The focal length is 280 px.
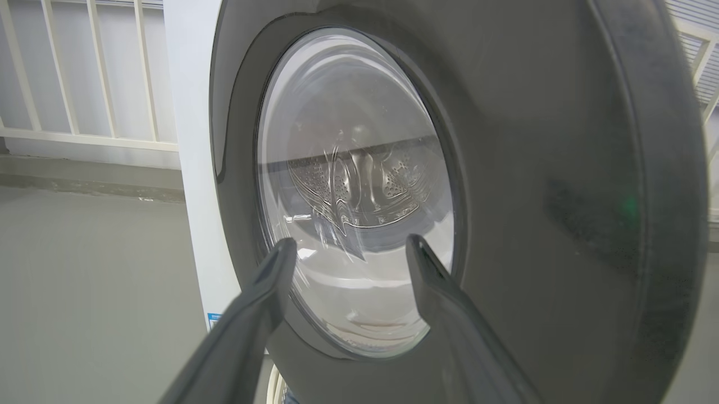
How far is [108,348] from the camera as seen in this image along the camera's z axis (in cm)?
55.5

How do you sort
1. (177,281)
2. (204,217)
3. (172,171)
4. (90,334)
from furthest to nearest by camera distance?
1. (172,171)
2. (177,281)
3. (90,334)
4. (204,217)

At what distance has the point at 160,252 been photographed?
0.85 meters

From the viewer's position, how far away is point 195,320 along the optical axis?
2.126 feet

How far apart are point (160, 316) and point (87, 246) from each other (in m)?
0.44

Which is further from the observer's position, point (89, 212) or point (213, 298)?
point (89, 212)

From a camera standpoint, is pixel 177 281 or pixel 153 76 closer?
pixel 177 281

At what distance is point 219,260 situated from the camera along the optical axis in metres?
0.47

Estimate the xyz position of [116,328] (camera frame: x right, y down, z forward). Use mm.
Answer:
(-547, 299, 601)

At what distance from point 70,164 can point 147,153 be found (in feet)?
1.18

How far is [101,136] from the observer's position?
113.9cm

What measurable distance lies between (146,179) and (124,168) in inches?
7.61

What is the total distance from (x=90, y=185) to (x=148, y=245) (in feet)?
1.78

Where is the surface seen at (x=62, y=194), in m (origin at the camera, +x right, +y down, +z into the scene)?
(-1.244, -0.010, 1.103)

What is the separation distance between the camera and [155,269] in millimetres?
788

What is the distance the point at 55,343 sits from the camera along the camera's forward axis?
0.54 m

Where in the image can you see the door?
(534, 169)

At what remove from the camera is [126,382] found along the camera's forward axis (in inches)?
19.65
